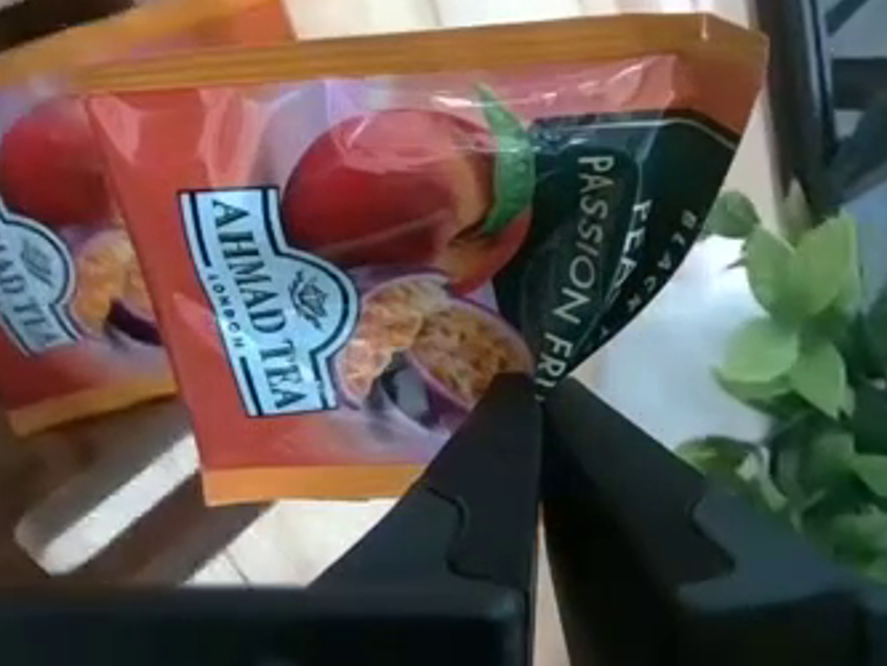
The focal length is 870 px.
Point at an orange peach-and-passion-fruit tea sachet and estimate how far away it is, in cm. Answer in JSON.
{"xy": [416, 198], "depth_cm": 9.5}
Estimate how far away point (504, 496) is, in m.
0.073
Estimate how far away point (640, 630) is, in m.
0.066
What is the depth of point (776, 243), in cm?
22.5
